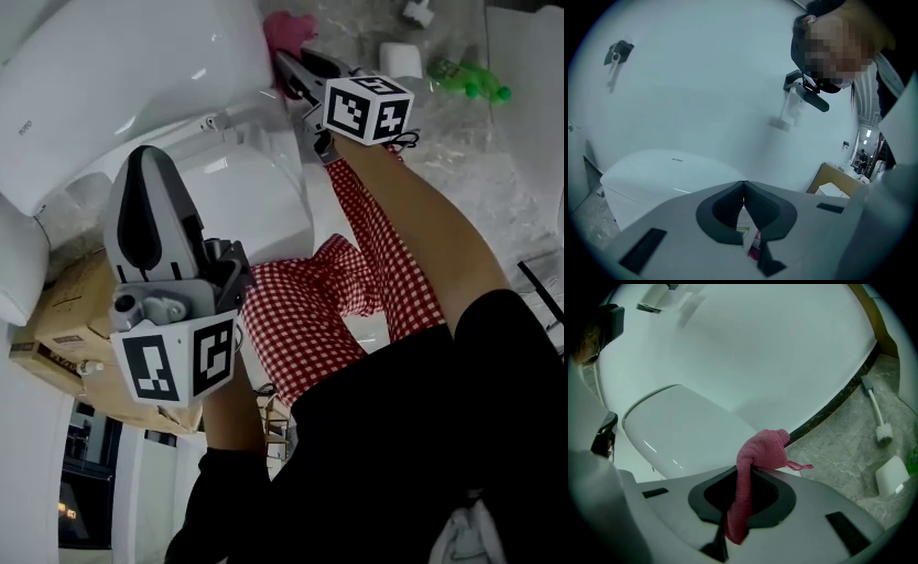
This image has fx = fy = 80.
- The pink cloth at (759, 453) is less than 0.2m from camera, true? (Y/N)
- Y
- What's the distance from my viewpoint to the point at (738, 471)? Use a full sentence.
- The estimated depth of the point at (738, 471) from the camera is 0.092m.
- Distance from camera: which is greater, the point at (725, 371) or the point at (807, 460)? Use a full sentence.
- Between the point at (725, 371) and the point at (807, 460), the more distant from the lens is the point at (807, 460).
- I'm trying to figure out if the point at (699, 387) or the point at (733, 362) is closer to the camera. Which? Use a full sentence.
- In the comparison between the point at (699, 387) and the point at (733, 362), the closer to the camera is the point at (733, 362).
